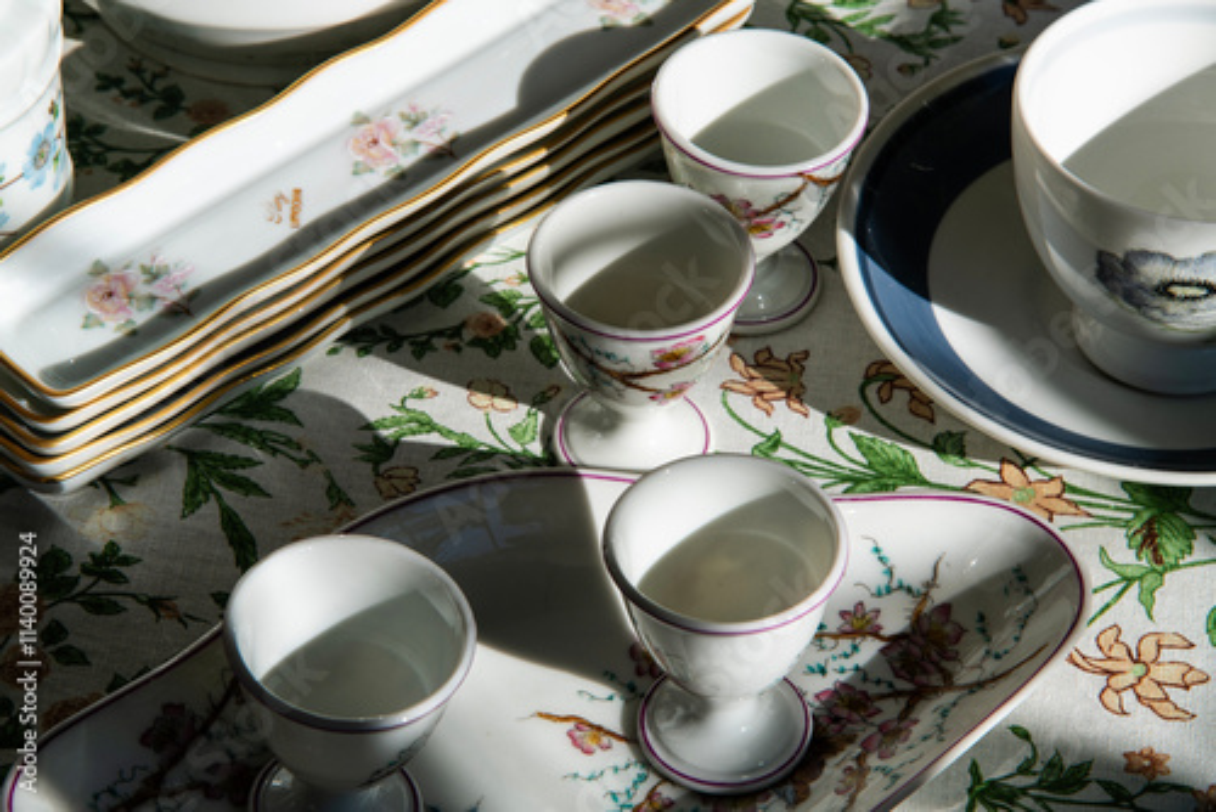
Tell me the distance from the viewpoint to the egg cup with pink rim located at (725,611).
Around 49.5 centimeters.
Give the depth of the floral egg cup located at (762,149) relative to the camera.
Around 58.6 centimeters.
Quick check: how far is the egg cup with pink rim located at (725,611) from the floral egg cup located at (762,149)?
Around 13.9 centimeters.
